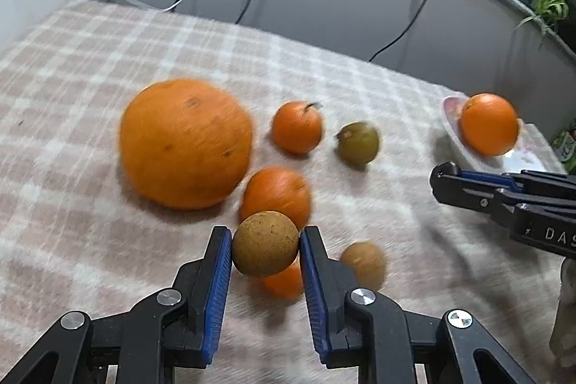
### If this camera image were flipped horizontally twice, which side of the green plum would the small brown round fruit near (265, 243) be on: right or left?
left

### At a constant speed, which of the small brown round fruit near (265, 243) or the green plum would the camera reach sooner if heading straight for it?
the small brown round fruit

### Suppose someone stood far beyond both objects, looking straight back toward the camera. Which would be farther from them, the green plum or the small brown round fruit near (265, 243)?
the small brown round fruit

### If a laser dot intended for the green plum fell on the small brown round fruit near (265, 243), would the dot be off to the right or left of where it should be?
left

